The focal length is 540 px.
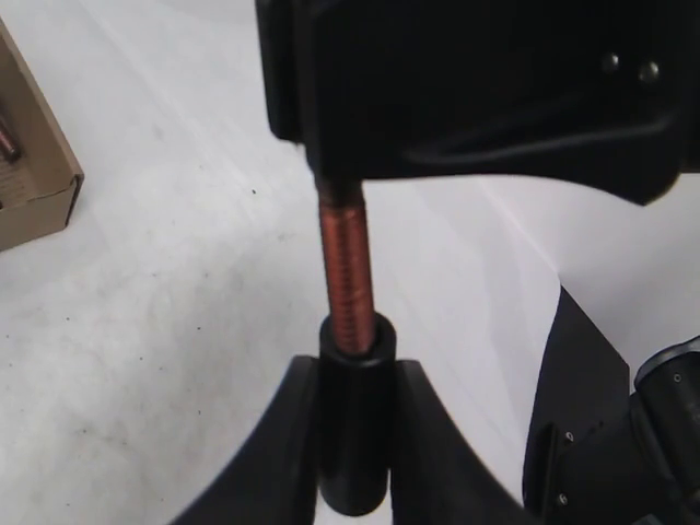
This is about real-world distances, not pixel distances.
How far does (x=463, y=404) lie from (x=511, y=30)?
36.9 centimetres

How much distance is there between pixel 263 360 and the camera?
342 mm

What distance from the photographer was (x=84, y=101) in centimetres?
37.5

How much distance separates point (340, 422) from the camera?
0.340ft

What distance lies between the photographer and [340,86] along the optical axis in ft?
0.24

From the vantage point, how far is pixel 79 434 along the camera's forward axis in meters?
0.27

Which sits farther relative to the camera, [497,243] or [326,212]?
[497,243]

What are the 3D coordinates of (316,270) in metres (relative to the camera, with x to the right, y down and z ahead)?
(-0.026, 0.024, 0.412)

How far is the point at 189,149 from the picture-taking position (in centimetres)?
40.4

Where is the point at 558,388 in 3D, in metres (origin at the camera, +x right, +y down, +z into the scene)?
(0.193, 0.139, 0.506)

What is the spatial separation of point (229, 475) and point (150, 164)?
1.095ft

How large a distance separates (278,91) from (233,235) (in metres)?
0.32

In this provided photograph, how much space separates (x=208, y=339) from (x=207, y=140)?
16.5 centimetres

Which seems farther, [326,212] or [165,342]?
[165,342]

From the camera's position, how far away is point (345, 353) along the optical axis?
0.10m

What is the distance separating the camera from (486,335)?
1.554 ft

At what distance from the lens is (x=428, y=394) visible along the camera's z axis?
10.2 cm

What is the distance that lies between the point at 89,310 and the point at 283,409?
0.25 metres

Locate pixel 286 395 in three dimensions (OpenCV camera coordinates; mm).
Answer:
(-12, 29, 99)

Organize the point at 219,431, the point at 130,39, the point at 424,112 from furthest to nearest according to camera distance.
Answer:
the point at 130,39 → the point at 219,431 → the point at 424,112

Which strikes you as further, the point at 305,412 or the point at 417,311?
the point at 417,311

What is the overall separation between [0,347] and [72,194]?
84mm

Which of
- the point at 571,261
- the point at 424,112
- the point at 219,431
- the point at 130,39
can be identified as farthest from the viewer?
the point at 571,261
